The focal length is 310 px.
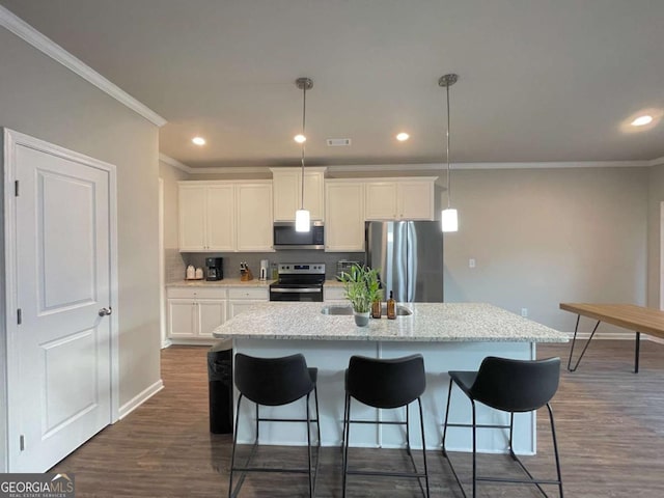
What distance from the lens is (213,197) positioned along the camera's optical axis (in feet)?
14.3

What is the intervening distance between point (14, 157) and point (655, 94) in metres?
4.37

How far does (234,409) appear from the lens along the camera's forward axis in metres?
2.14

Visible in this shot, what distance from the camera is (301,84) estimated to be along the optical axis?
223cm

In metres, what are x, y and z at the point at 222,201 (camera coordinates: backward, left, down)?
(-4.35, 1.55, -0.67)

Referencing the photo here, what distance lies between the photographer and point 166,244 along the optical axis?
416 cm

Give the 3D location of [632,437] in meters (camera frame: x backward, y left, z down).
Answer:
(-2.20, -2.16, 1.35)

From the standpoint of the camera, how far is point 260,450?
6.82 feet

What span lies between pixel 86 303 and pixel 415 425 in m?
2.42

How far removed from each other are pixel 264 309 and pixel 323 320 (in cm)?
59

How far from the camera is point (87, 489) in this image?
69.0 inches

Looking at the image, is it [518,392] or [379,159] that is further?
[379,159]

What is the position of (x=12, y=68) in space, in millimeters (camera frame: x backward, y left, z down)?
(-1670, 1737, -980)

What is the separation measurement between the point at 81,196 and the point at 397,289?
10.3ft

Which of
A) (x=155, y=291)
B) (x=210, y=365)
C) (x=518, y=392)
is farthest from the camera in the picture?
(x=155, y=291)

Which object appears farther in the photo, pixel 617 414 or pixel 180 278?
pixel 180 278

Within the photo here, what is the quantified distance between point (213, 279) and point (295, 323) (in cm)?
276

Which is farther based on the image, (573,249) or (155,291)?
(573,249)

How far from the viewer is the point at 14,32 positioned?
5.43 ft

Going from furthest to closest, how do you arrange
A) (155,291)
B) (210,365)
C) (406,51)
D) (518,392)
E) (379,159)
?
(379,159), (155,291), (210,365), (406,51), (518,392)

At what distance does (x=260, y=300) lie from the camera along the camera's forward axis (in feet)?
13.2

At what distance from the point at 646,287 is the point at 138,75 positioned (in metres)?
6.41

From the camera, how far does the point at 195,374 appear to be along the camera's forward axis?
10.8ft
